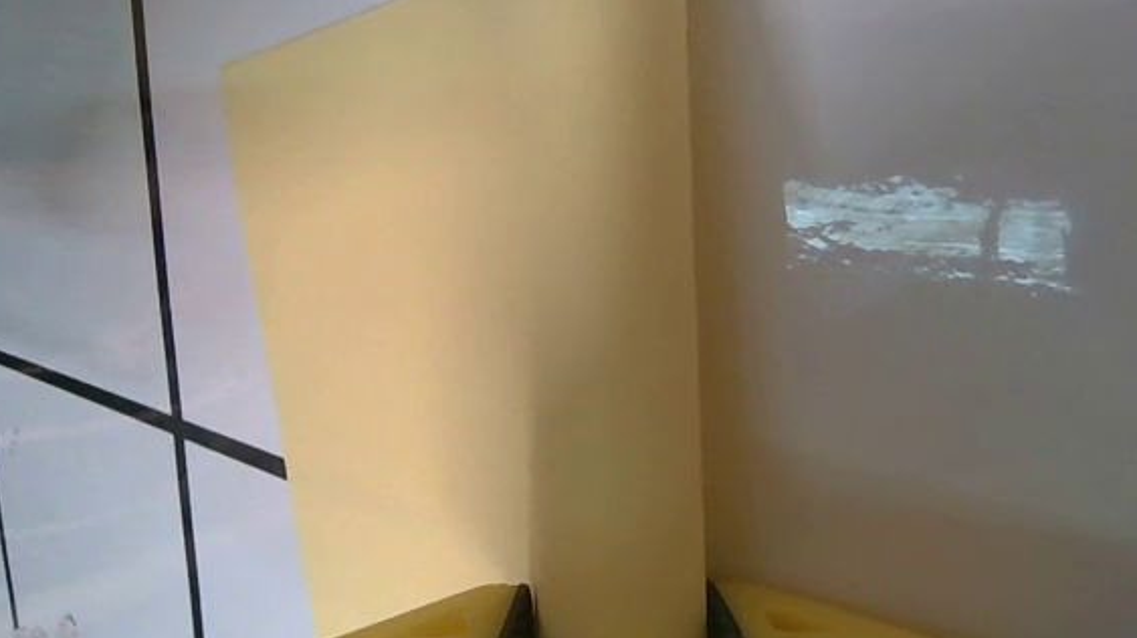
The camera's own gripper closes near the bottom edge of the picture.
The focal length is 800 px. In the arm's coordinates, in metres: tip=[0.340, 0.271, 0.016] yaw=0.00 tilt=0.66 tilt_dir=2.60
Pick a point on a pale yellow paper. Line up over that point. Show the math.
Pale yellow paper: at (463, 158)
Where the gripper would land: (620, 621)
Offset right in the image ≈ -0.023 m
Offset up in the image ≈ 0.054 m
Image right, in the arm's axes = (cos(yaw), sin(yaw)) = (cos(0.00), sin(0.00)) = (1.000, 0.000)
Image up, in the arm's axes = (-sin(yaw), cos(yaw)) = (0.000, 1.000)
Move = offset right × image right + offset up × image up = -0.023 × (1.000, 0.000) + 0.054 × (0.000, 1.000) = (-0.023, 0.054) m
Target = tip + move = (0.340, 0.271) + (-0.023, 0.054) = (0.317, 0.325) m
Length of the move = √((-0.023)² + 0.054²) = 0.059 m
Already lined up (within 0.02 m)? 0.059 ≥ 0.02, so no
